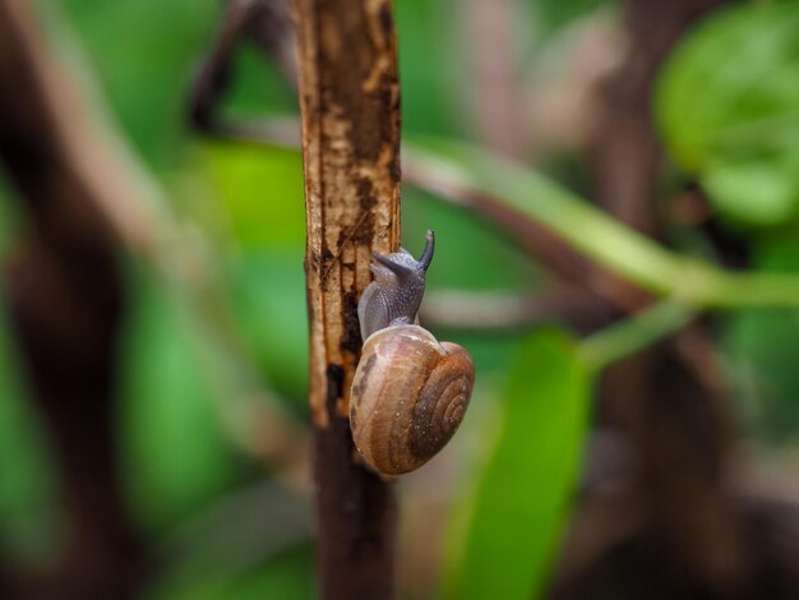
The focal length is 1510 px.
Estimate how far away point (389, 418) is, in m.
0.167
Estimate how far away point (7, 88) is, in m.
0.285
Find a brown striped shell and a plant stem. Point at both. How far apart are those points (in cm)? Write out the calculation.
Brown striped shell: pixel (407, 397), depth ~ 17.2 cm
Plant stem: pixel (634, 333), depth ~ 23.0 cm
Offset in the image plane ~ 3.5 cm
Depth offset = 23.0 - 17.2 = 5.8 cm
Distance = sqrt(offset in the image plane**2 + depth offset**2) = sqrt(3.5**2 + 5.8**2) = 6.8 cm
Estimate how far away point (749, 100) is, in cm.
22.9
